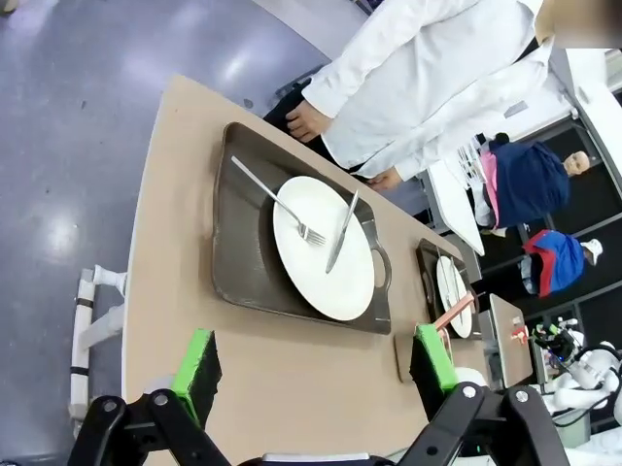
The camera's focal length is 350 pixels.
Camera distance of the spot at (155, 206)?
392 mm, roughly.
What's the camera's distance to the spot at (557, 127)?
Roughly 3749 mm.
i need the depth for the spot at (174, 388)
Approximately 100 mm.
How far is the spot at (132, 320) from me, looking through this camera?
Looks like 322 mm.
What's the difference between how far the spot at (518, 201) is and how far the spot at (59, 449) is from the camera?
1269 mm, approximately.
